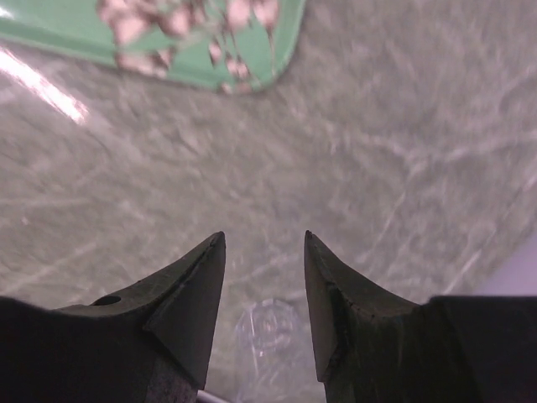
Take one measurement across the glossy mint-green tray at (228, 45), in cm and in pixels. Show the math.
Physical size ≈ 17.5 cm
Edges: (34, 46), (294, 46)
Apparent size = 294 - 34 = 260 px
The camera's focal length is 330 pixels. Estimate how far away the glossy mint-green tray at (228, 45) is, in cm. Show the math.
Distance from the camera = focal length * physical size / apparent size = 330 * 17.5 / 260 = 22.2 cm
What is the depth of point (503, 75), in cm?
30.4
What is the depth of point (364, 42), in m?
0.27
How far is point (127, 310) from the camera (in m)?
0.06
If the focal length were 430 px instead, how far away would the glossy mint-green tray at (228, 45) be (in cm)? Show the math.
Distance from the camera = focal length * physical size / apparent size = 430 * 17.5 / 260 = 28.9 cm
